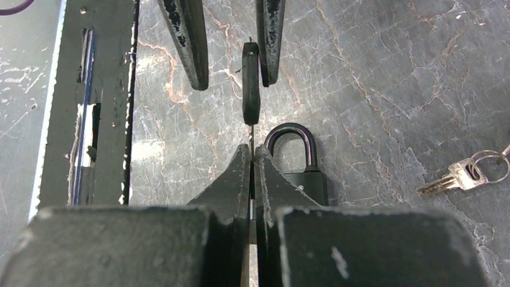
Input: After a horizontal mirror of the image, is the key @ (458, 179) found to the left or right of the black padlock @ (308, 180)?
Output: left
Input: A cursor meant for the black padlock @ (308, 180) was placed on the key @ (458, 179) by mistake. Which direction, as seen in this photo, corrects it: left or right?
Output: left
